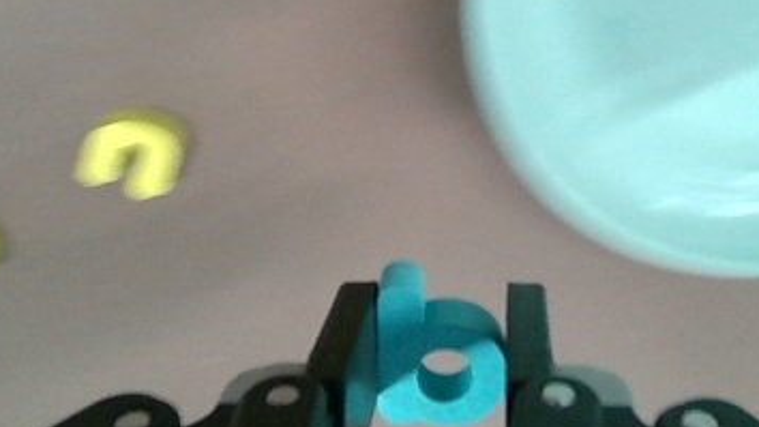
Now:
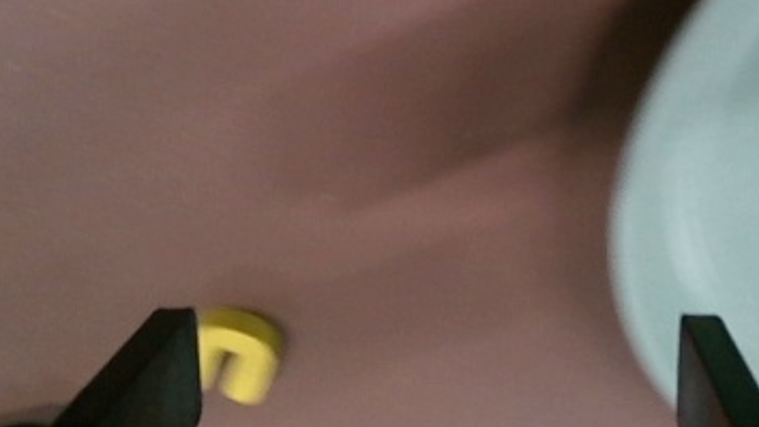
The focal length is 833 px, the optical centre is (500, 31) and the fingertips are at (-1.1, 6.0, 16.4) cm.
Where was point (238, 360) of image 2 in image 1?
[145, 151]
